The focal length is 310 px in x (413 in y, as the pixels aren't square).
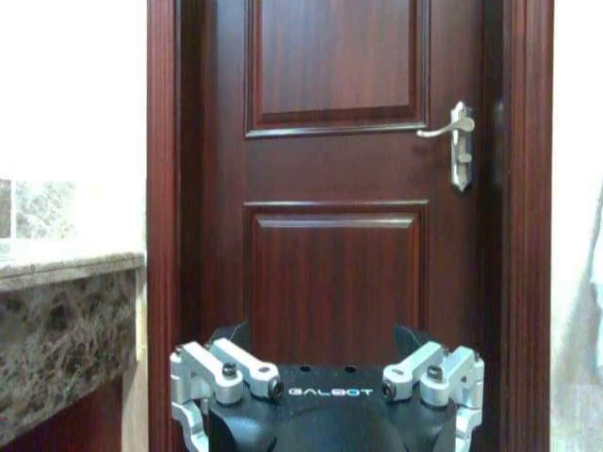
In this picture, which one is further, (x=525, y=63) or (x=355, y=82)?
(x=355, y=82)

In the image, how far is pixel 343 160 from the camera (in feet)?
2.48

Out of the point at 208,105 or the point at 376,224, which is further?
the point at 208,105

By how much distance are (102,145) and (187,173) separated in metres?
0.22

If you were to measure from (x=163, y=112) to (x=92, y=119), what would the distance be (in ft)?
0.68

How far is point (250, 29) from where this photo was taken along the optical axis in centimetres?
79.8

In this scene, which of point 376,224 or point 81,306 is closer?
point 81,306

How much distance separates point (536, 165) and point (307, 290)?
0.52 meters

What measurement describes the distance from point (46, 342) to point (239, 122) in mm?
527

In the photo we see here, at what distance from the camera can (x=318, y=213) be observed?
76.7cm

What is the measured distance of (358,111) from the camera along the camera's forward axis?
0.75m

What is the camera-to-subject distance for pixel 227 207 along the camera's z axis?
0.81 meters

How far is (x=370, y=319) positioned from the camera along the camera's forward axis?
2.453 feet

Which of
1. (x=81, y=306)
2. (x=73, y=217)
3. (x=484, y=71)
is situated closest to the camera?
(x=81, y=306)

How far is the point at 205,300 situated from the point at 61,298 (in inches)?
12.78

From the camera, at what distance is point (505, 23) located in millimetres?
611

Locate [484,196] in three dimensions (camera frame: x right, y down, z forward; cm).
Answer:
(40.1, -5.8, 68.1)

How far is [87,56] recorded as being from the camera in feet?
2.51

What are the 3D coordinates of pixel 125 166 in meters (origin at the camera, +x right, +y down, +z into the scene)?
(-0.435, -0.118, 0.736)

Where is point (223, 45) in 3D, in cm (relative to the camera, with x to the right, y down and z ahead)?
(-21.7, -36.9, 80.8)

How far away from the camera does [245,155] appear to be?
799mm

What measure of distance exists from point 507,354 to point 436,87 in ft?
1.51

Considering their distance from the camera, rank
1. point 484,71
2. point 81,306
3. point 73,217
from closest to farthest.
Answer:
point 81,306
point 484,71
point 73,217
